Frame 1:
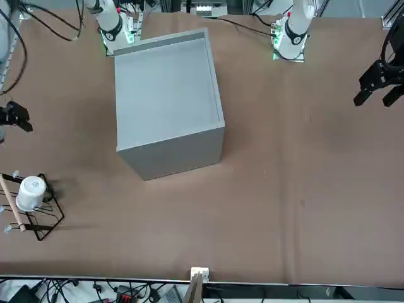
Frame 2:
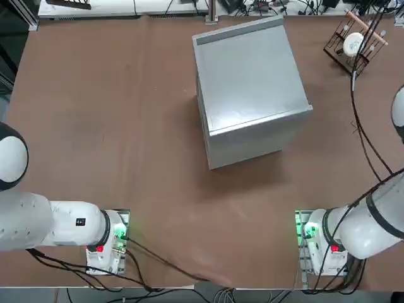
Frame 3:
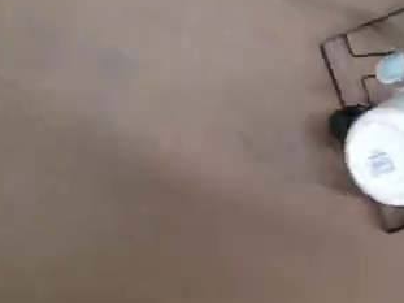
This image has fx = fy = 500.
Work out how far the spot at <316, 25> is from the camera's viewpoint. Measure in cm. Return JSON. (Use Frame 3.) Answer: {"result_cm": 54}
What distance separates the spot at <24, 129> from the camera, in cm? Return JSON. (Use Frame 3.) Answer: {"result_cm": 55}
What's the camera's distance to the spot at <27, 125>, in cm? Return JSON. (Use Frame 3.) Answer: {"result_cm": 55}
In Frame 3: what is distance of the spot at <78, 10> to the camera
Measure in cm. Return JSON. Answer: {"result_cm": 54}
